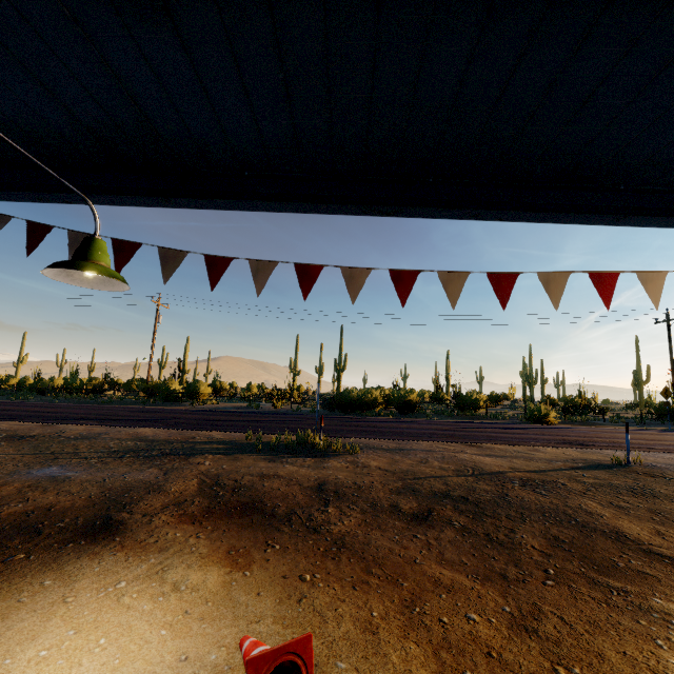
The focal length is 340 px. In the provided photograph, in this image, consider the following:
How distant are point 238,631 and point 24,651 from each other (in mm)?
1484

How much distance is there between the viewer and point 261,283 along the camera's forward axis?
11.8 ft

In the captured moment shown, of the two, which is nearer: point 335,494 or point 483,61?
point 483,61

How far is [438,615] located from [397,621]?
40cm

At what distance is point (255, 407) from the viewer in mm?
22281

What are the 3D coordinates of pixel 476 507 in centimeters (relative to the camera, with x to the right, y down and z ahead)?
(231, 282, 559)

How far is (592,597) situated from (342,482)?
154 inches

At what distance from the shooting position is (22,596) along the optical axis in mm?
2975

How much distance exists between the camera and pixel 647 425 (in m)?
22.0

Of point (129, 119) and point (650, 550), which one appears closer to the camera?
point (129, 119)

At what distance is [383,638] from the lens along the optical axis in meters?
2.69

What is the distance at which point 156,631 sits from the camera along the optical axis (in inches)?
105

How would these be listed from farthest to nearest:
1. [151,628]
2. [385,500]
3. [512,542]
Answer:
[385,500] > [512,542] > [151,628]

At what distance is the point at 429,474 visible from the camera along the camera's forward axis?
7359mm

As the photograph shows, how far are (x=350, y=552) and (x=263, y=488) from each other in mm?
2449

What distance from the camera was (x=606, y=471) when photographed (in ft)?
27.2

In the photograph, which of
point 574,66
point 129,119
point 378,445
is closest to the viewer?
point 574,66

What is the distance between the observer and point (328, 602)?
309 cm

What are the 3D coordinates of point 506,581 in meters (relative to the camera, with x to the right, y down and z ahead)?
(1.81, 2.63, 3.62)

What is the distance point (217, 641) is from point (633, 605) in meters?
3.92

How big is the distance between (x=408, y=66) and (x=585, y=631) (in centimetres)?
480

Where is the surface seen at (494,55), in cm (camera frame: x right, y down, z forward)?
(107, -191, 228)
